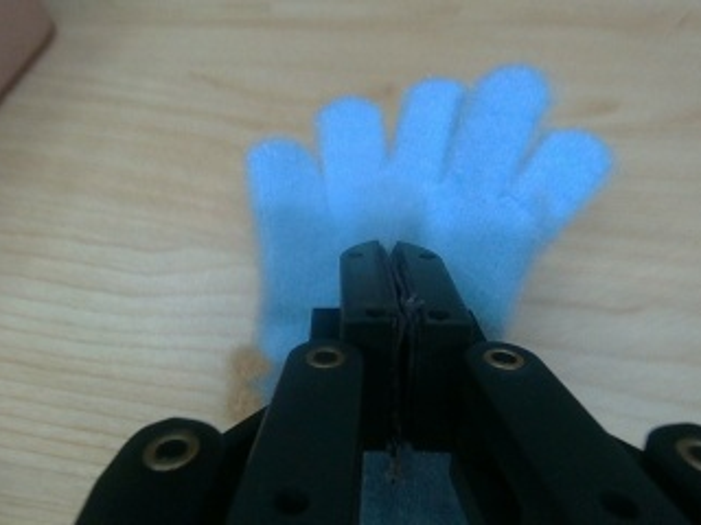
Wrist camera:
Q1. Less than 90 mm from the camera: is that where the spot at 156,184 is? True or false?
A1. false

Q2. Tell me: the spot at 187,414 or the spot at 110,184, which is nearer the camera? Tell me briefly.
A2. The spot at 187,414 is closer to the camera.

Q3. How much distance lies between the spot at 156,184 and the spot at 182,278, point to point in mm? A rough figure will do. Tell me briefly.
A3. Just about 48 mm.

